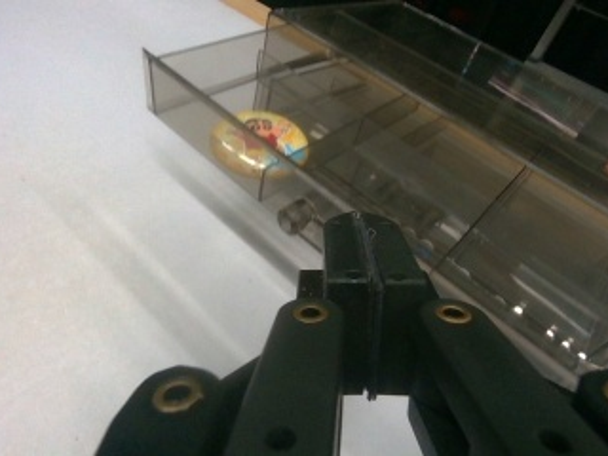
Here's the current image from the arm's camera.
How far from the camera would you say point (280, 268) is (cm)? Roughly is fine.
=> Looks like 23 centimetres.
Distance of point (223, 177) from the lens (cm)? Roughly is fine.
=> That's 28 centimetres.
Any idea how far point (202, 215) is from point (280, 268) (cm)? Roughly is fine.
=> ~6 centimetres
